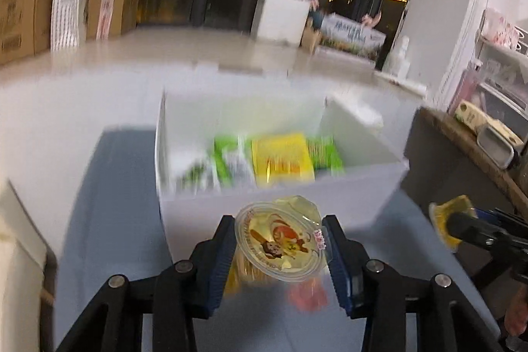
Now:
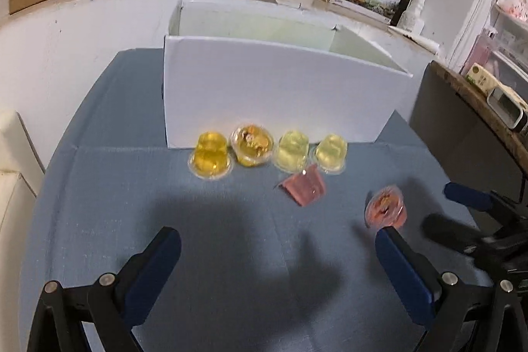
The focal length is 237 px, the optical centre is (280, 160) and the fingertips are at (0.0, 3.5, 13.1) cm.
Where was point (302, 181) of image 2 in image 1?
[306, 290]
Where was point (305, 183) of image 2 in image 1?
[309, 292]
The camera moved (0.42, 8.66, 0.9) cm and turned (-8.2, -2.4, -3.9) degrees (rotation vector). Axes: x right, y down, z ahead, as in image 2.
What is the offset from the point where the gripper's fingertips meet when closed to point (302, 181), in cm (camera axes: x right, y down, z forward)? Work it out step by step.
Same point in image 1: (306, 290)
Lens distortion: too large to triangulate
Depth by eye: about 21.3 cm
Right of the camera = (x - centre x) * depth / focal length = (302 - 280) * 21.3 / 237 = 2.0 cm
Down from the camera = (y - centre y) * depth / focal length = (181 - 160) * 21.3 / 237 = 1.9 cm
Offset = (right, down, depth) - fingertips = (2.0, 1.9, 21.3) - (0.0, 3.5, 13.1) = (2.0, -1.6, 8.2) cm
Would the fingertips close on that exact spot? no
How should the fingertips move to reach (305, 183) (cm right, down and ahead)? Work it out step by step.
Same point in image 1: (309, 292)
Lens distortion: too large to triangulate
Depth by eye: about 21.3 cm
Right of the camera = (x - centre x) * depth / focal length = (305 - 280) * 21.3 / 237 = 2.2 cm
Down from the camera = (y - centre y) * depth / focal length = (183 - 160) * 21.3 / 237 = 2.1 cm
Offset = (right, down, depth) - fingertips = (2.2, 2.1, 21.3) - (0.0, 3.5, 13.1) = (2.2, -1.4, 8.2) cm
Would the fingertips close on that exact spot? no
